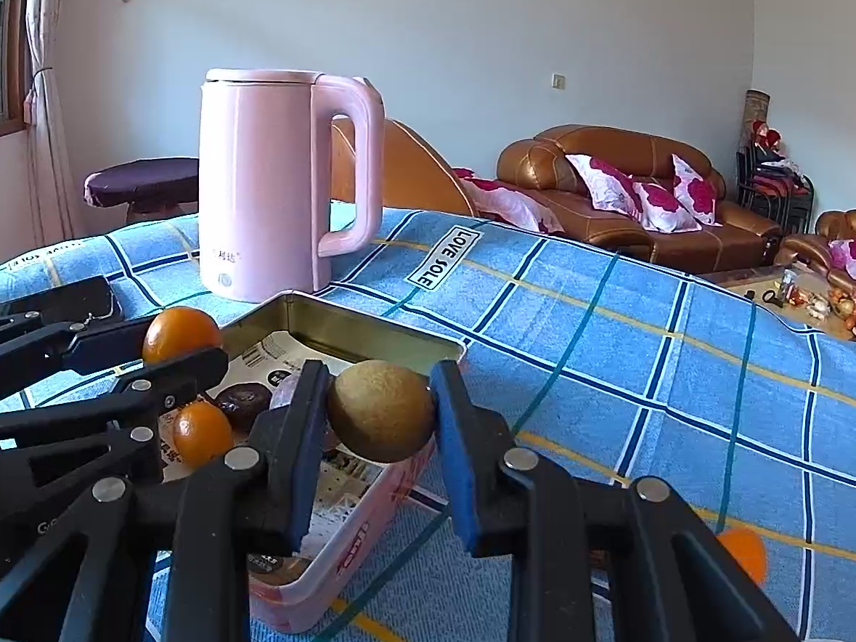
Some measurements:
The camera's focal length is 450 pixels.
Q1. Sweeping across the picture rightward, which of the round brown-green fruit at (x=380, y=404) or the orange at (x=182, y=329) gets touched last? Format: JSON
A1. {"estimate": "the round brown-green fruit"}

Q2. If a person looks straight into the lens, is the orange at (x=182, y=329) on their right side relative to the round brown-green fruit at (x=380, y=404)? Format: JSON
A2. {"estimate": "yes"}

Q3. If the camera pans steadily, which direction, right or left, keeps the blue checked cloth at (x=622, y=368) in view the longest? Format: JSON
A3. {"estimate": "right"}

